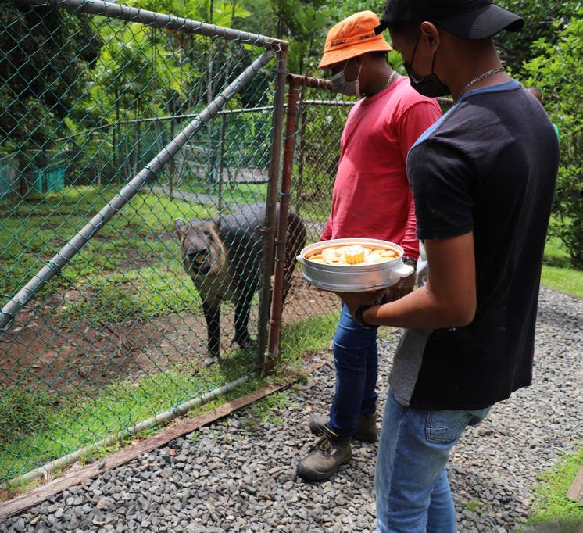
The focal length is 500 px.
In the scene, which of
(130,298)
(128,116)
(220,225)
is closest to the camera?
(220,225)

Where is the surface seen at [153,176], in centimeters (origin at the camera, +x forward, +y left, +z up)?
(286, 78, 51)

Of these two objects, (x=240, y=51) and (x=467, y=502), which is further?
(x=240, y=51)

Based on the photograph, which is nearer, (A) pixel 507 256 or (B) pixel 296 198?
(A) pixel 507 256

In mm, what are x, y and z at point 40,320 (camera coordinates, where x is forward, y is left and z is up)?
(5270, 2633, -569)

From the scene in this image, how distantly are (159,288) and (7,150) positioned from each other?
6897 mm

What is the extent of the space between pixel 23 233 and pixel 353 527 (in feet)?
25.9

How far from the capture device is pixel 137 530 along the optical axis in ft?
7.87

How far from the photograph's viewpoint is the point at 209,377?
392cm

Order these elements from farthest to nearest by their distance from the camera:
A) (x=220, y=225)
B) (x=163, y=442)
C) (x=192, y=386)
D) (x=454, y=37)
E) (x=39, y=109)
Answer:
1. (x=39, y=109)
2. (x=220, y=225)
3. (x=192, y=386)
4. (x=163, y=442)
5. (x=454, y=37)

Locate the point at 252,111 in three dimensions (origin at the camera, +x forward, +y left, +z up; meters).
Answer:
(4.99, 0.39, 1.54)

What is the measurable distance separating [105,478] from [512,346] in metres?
2.25

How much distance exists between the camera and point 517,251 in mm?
1289

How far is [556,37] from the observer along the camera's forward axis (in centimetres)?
1233

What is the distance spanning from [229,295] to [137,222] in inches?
232

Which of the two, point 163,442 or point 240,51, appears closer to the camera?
point 163,442

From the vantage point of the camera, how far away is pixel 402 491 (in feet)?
4.86

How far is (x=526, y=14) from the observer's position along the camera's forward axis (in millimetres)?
12695

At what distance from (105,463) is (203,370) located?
1.42m

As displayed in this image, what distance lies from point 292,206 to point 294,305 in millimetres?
1216

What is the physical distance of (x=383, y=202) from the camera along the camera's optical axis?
248 cm

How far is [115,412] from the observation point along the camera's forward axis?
3.40 m

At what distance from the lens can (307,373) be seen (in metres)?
3.97
